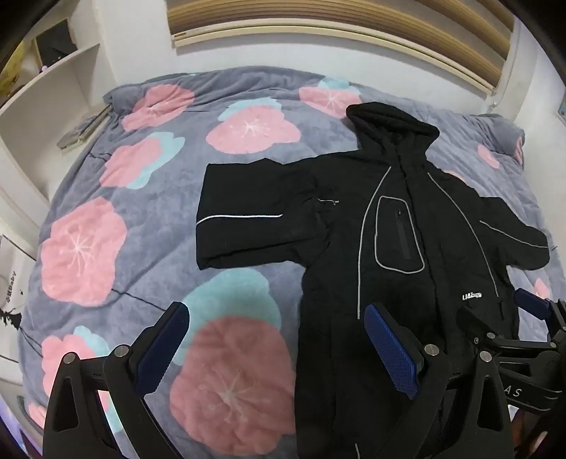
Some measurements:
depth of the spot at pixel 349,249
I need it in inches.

Close to 14.0 inches.

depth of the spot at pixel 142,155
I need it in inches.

I'd estimate 19.4 inches.

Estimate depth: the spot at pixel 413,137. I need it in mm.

495 millimeters, roughly.

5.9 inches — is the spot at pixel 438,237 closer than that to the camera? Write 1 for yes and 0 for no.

0

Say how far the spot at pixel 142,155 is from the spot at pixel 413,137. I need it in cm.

My estimate is 77.3 centimeters.

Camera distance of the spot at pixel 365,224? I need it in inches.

I'd estimate 15.1 inches.

